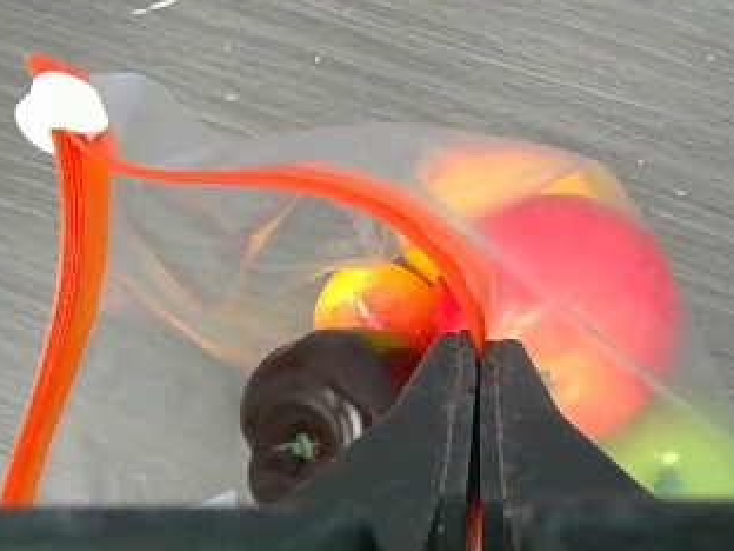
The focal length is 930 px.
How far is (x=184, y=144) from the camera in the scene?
42.4 cm

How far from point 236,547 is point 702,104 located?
0.39 metres

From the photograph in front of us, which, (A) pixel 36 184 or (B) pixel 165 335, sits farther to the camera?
(A) pixel 36 184

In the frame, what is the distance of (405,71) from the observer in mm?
413

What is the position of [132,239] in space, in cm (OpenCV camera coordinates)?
(-10.0, -1.6, 41.8)

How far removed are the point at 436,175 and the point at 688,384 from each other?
0.14m

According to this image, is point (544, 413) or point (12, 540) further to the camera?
point (544, 413)

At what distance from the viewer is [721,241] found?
37.0 cm

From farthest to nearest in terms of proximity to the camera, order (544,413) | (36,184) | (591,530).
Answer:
(36,184) → (544,413) → (591,530)

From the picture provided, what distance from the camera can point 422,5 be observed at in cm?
41.8

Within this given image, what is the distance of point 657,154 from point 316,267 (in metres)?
0.15

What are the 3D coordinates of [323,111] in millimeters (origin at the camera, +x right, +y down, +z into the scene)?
(-18, -73, 417)

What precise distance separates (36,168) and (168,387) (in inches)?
4.81

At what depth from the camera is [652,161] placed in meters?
0.38

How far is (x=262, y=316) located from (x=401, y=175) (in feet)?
0.28

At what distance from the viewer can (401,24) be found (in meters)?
0.42

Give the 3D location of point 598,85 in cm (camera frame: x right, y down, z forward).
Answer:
(10.2, -8.3, 39.4)

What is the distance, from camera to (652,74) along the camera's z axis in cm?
39.1

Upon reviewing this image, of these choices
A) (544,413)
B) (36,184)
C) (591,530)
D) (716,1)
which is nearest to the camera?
(591,530)

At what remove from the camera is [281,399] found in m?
0.27

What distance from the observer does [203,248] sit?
0.41 metres

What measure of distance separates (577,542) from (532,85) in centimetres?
38.3
